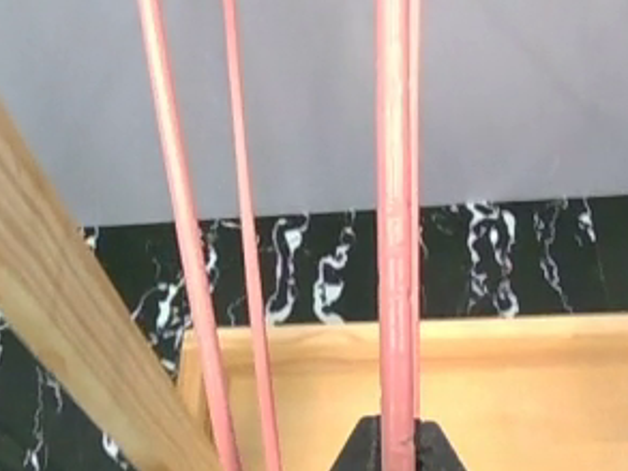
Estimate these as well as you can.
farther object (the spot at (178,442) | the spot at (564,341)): The spot at (564,341)
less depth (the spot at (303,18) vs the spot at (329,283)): The spot at (303,18)
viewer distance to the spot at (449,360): 59.4 centimeters
